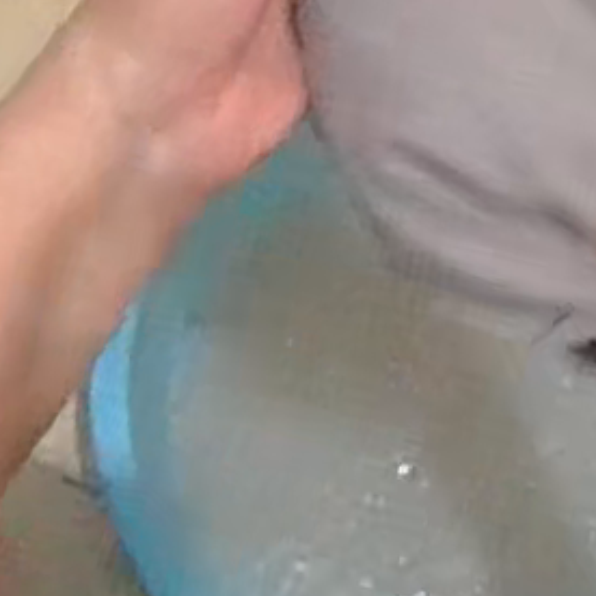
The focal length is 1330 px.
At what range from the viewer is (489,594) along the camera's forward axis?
71.9 centimetres

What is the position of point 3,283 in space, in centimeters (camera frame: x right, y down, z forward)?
(-7.0, -0.3, 31.8)

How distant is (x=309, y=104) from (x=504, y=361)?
0.41 m

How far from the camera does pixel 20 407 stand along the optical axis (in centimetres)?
33.3

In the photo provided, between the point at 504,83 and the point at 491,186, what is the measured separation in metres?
0.03

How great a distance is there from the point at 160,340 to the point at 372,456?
132mm

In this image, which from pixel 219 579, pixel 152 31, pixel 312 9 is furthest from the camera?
pixel 219 579

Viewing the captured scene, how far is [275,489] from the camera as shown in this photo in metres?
0.72

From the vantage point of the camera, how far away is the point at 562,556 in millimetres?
718

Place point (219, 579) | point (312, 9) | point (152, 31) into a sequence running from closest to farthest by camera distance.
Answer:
point (152, 31), point (312, 9), point (219, 579)

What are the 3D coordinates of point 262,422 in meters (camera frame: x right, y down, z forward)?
(-0.019, 0.066, 0.725)

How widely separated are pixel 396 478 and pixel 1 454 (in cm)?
42.0

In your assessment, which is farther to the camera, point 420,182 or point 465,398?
point 465,398

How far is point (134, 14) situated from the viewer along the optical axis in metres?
0.31

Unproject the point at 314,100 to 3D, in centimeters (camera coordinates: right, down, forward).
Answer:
(0.4, -5.3, 35.2)

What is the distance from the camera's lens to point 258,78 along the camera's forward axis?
13.10 inches

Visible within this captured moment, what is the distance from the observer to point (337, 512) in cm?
72.6

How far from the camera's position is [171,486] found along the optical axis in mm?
711

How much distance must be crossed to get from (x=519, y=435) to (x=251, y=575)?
0.531 ft

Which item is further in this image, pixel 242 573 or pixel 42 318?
pixel 242 573

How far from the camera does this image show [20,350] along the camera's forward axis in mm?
326

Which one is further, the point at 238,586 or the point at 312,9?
the point at 238,586

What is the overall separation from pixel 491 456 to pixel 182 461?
16.7 cm
